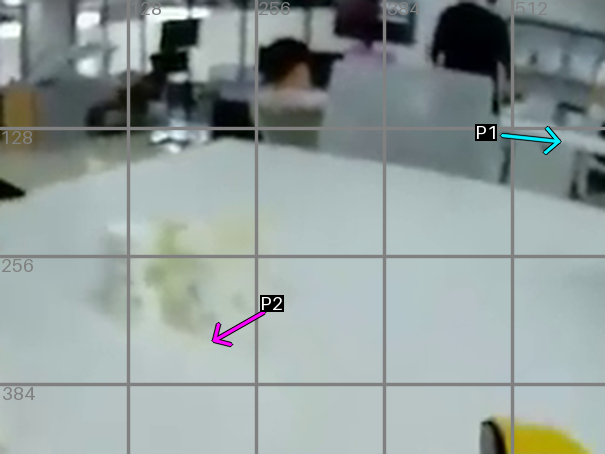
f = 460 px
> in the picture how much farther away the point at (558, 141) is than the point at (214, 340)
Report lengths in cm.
~206.3 centimetres
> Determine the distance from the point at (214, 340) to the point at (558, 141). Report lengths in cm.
~270.6 centimetres
